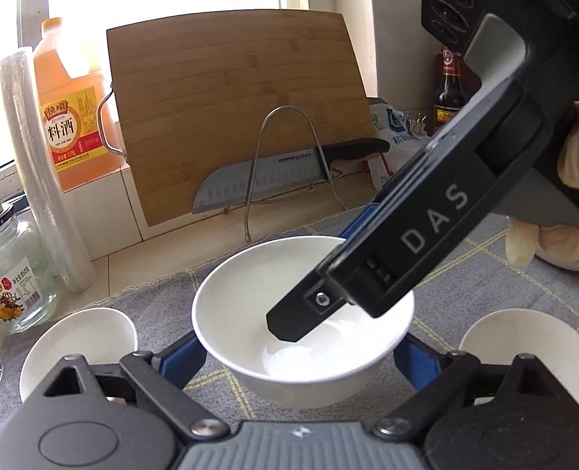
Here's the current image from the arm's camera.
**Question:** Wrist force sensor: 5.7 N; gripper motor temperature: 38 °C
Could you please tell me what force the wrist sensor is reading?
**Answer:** The wrist force sensor is reading 5.7 N.

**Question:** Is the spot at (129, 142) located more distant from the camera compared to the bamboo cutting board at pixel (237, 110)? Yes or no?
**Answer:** No.

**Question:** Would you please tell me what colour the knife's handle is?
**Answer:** The knife's handle is black.

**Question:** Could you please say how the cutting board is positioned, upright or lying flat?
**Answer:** Upright, in a stand

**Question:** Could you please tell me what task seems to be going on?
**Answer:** The gripper seems to be picking up or placing a white bowl on a cloth-covered counter.

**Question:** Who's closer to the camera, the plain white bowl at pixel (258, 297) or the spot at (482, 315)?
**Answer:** The plain white bowl at pixel (258, 297).

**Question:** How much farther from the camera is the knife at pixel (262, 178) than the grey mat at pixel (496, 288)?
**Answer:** 0.118 metres.

